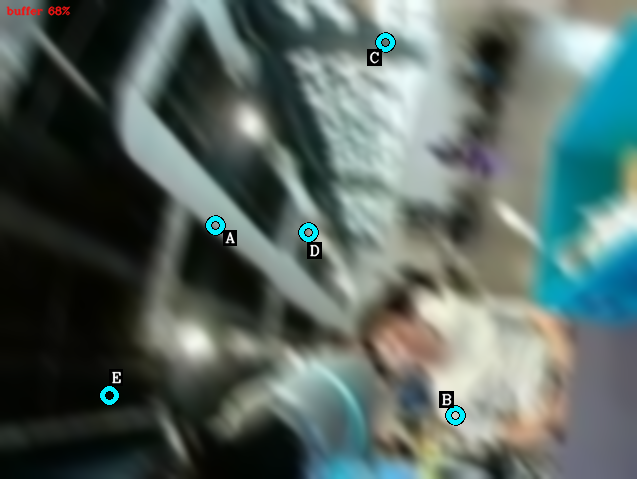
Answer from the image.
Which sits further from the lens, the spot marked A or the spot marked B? The spot marked A.
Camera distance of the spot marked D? 8.67 m.
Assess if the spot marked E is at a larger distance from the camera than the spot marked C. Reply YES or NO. NO.
